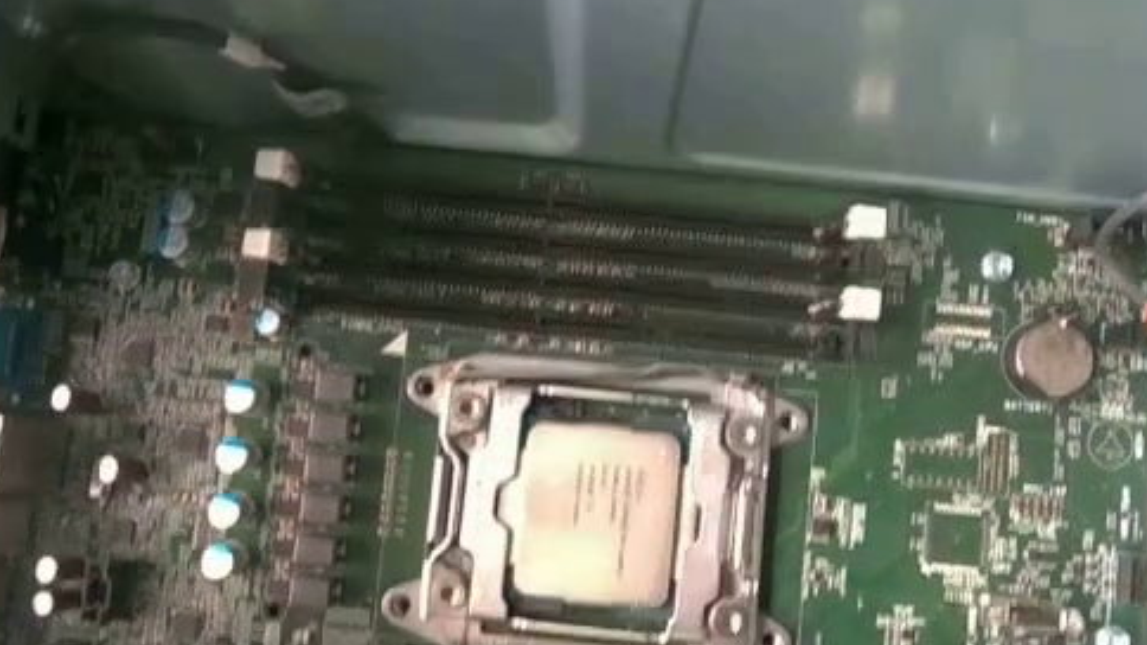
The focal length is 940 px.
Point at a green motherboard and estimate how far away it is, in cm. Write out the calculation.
Location: (257, 309)
Opposite edges: (36, 534), (1145, 534)
Size in pixels = 1145 - 36 = 1109 px
Physical size ~ 28.9 cm
Depth = focal length * physical size / size in pixels = 940 * 28.9 / 1109 = 24.5 cm
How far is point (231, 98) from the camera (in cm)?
23.3
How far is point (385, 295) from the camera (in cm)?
24.7
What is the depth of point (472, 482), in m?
0.237
